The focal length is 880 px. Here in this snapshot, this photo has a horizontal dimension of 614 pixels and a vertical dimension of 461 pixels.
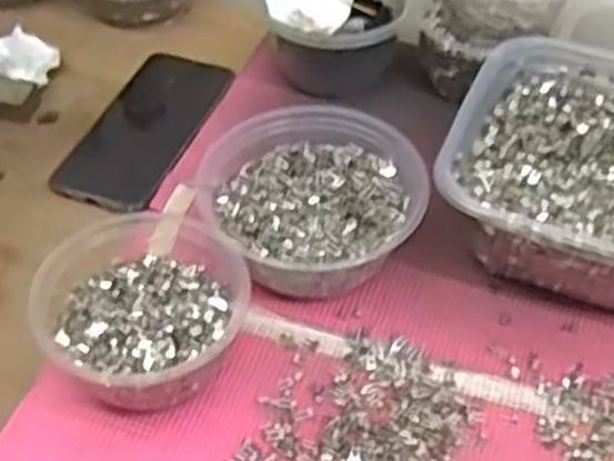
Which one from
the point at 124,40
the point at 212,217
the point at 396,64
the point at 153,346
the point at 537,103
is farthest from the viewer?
the point at 124,40

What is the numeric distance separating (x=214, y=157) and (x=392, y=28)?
0.574ft

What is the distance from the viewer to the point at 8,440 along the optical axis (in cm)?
47.5

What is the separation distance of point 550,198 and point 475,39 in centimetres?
14.3

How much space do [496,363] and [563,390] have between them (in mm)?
39

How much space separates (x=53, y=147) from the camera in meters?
0.647

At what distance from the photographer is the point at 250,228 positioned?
0.519 metres

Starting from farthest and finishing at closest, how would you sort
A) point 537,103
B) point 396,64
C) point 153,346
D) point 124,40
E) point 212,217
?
1. point 124,40
2. point 396,64
3. point 537,103
4. point 212,217
5. point 153,346

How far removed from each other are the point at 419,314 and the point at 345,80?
0.221 metres

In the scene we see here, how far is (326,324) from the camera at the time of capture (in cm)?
53.0

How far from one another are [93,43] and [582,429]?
487 millimetres

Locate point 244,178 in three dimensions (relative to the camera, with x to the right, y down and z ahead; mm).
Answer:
(-40, -33, 563)

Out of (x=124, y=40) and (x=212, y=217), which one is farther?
(x=124, y=40)

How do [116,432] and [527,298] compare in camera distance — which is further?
[527,298]

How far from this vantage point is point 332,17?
61.5cm

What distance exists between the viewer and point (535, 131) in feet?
1.910

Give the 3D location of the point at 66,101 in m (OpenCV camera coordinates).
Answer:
(-0.186, -0.099, 0.682)

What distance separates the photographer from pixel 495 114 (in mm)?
580

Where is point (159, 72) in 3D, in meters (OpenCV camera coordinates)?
(-0.137, -0.145, 0.823)

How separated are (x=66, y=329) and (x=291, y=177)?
0.179 metres

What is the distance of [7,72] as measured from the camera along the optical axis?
2.197 ft

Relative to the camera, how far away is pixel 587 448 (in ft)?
1.545

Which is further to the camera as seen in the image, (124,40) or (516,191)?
(124,40)
